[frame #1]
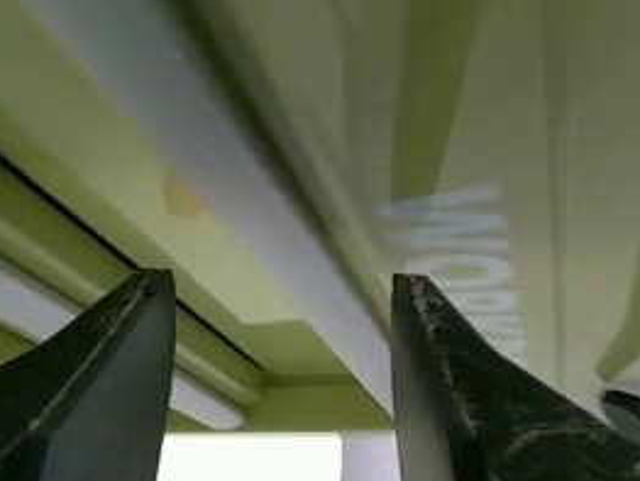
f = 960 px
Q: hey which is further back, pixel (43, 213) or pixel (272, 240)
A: pixel (43, 213)
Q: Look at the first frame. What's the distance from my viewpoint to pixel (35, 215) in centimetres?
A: 18.0 centimetres.
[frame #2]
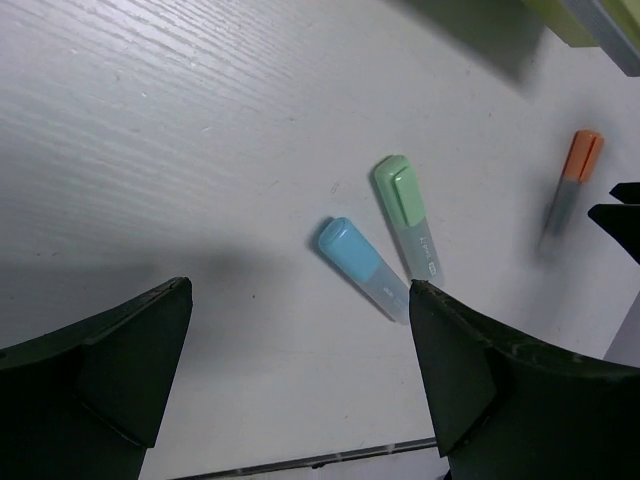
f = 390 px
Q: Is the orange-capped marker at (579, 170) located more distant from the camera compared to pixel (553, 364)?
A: Yep.
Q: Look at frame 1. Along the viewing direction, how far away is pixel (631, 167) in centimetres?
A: Around 12.0 centimetres.
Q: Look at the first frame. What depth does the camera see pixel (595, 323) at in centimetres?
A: 18.6 centimetres, roughly.
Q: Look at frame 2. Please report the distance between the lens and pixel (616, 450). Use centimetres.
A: I'd say 5.2 centimetres.
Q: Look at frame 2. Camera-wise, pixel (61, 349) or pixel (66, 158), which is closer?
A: Pixel (61, 349) is closer to the camera.
